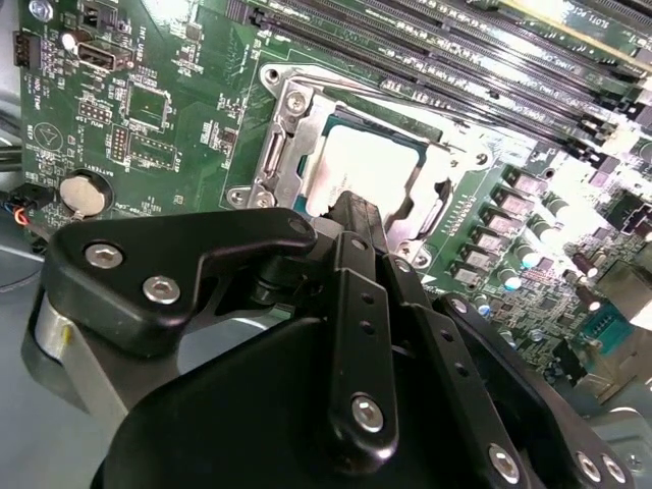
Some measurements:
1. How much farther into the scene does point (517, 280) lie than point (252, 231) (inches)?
3.7 in
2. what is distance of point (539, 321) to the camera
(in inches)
8.7 in
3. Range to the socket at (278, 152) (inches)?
6.7 in
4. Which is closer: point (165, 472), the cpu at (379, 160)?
point (165, 472)
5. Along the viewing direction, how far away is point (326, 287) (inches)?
4.1 in
